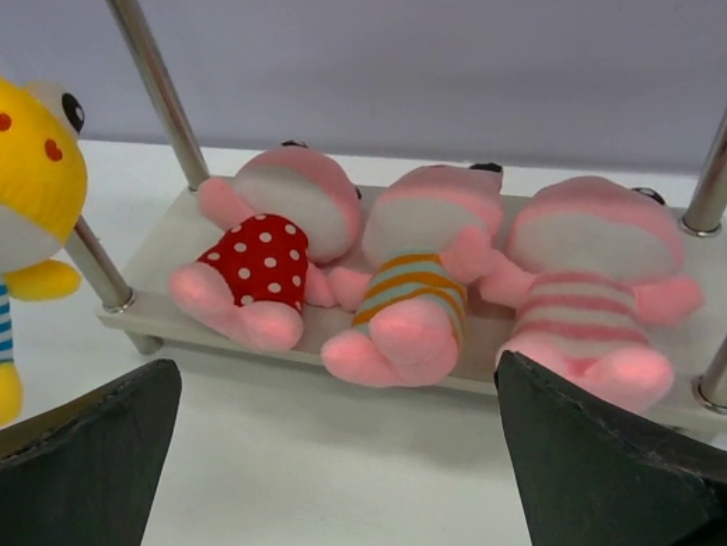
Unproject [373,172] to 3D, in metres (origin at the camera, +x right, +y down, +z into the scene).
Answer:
(0.011, -0.117, 0.658)

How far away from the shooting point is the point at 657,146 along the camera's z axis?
0.578 meters

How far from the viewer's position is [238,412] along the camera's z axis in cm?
45.8

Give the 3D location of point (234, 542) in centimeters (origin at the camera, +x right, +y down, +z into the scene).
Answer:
(-9.2, 19.2, 38.2)

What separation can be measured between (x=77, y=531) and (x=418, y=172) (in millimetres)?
331

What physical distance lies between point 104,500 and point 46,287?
0.820 feet

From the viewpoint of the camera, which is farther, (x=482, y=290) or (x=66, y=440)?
(x=482, y=290)

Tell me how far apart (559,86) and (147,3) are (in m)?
0.467

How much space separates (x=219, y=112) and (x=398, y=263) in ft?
1.502

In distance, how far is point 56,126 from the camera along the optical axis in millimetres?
281

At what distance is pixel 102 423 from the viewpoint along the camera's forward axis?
0.103 m

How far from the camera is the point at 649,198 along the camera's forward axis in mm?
360

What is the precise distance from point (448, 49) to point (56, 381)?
0.503m

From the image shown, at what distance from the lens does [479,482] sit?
1.278ft

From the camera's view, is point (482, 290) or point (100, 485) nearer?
point (100, 485)

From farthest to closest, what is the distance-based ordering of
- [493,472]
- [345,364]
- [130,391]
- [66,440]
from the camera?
1. [493,472]
2. [345,364]
3. [130,391]
4. [66,440]

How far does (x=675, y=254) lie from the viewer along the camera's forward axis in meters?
0.336

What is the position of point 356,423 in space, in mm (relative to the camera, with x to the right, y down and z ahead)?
(-6, 120, 436)

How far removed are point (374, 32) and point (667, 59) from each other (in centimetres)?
28.1

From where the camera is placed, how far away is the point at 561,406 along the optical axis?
0.103 m

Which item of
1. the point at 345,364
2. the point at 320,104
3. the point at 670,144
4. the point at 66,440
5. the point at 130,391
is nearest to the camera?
the point at 66,440

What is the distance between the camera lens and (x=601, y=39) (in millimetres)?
522

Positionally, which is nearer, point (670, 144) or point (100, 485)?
point (100, 485)
